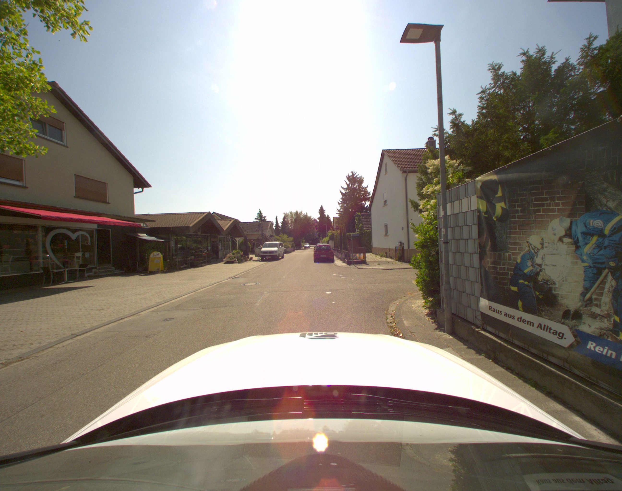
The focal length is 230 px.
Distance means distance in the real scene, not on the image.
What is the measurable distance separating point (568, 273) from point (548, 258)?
202mm

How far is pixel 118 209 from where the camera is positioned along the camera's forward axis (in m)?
15.4

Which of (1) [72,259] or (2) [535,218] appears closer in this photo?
(2) [535,218]

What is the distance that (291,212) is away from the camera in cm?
7182

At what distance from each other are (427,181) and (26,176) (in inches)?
663

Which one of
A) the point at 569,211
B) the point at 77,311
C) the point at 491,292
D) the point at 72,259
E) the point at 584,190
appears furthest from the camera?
the point at 72,259

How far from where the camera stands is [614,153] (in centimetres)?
170

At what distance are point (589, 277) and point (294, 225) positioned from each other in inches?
2557

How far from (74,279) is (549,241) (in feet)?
60.3

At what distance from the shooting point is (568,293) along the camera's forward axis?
2080 millimetres

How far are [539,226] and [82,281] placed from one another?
17382mm

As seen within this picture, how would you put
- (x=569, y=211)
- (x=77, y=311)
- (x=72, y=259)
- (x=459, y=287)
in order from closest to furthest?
(x=569, y=211) → (x=459, y=287) → (x=77, y=311) → (x=72, y=259)

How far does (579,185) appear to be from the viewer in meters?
1.93

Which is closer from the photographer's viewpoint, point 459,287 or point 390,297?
point 459,287

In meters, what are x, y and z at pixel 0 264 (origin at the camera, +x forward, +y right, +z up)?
(10.54, -14.26, -0.90)

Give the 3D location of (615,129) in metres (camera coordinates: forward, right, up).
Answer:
(1.69, 2.17, 0.82)

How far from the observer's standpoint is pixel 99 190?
14147mm

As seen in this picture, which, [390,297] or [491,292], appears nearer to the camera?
[491,292]

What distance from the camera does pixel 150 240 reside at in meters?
15.6

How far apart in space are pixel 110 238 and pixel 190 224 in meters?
5.07

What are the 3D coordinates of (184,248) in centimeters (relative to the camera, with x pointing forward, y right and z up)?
(1978, -1114, -41)

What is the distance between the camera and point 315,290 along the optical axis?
763 centimetres

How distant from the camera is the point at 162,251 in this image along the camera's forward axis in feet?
56.2
